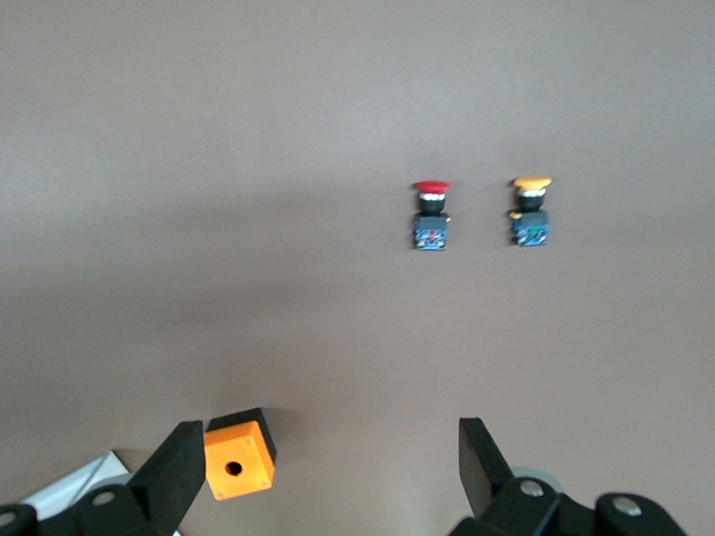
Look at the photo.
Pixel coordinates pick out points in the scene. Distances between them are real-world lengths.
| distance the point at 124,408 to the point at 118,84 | 40.1 cm |
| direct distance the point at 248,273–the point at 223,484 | 26.3 cm |
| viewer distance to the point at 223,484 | 53.1 cm |
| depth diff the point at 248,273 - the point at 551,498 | 42.8 cm |
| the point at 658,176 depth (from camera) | 51.6 cm |
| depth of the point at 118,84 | 46.8 cm |
